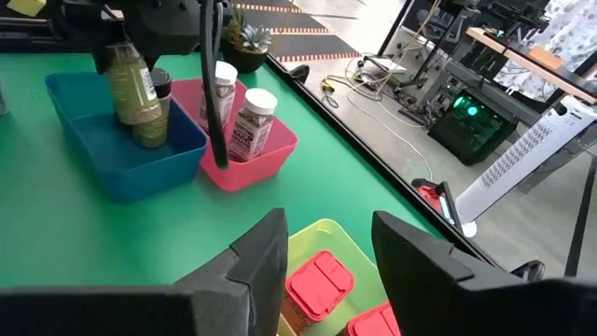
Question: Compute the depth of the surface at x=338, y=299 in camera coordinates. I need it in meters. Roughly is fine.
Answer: Roughly 0.27 m.

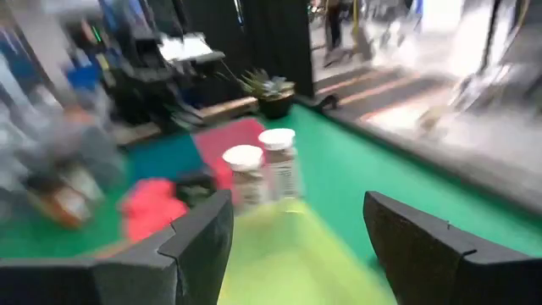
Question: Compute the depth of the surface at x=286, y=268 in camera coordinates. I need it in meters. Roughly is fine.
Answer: Roughly 0.32 m.

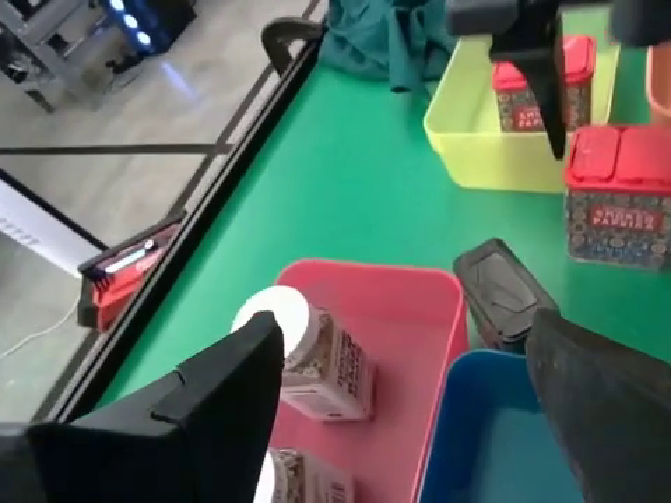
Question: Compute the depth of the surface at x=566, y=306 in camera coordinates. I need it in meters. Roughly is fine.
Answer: Roughly 0.29 m.

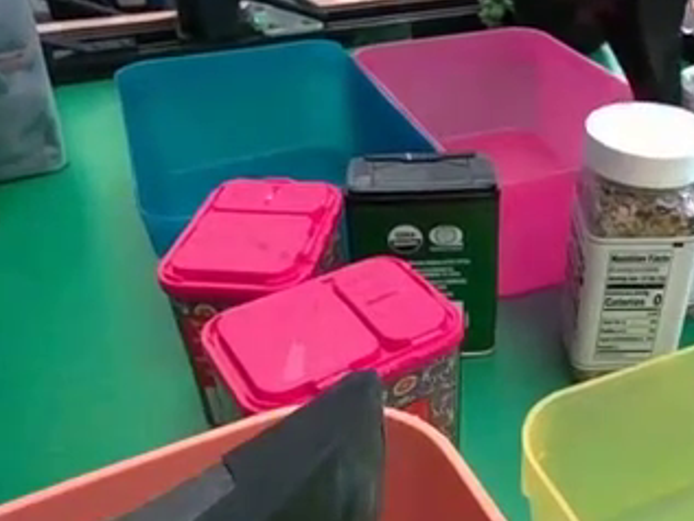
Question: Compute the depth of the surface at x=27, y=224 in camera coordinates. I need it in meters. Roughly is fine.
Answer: Roughly 0.43 m.

